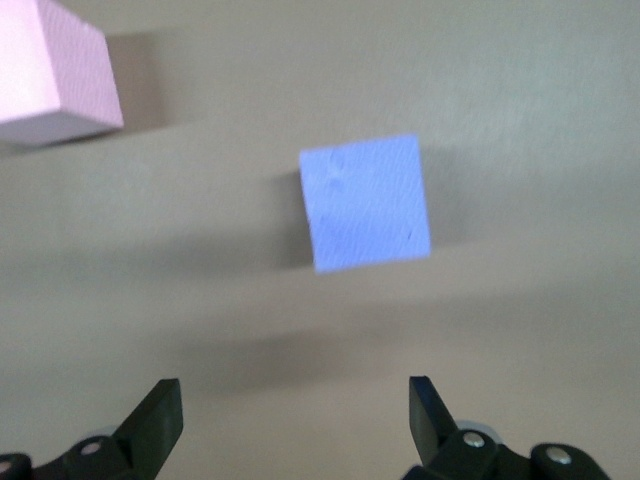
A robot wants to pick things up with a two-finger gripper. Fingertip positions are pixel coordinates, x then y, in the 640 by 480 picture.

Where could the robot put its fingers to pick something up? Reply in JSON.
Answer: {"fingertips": [[293, 213], [433, 192]]}

